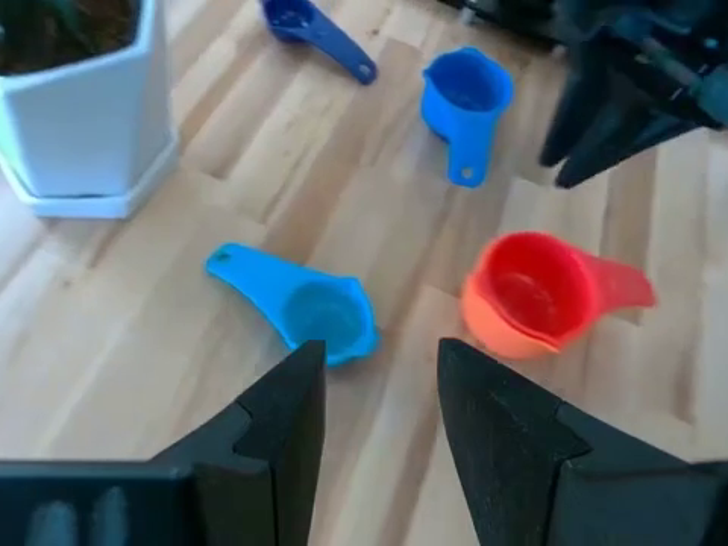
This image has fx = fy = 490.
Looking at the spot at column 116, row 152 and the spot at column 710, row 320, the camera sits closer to the spot at column 116, row 152.
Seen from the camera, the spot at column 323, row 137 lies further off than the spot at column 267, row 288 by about 104mm.
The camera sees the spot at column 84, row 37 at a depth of 270mm.
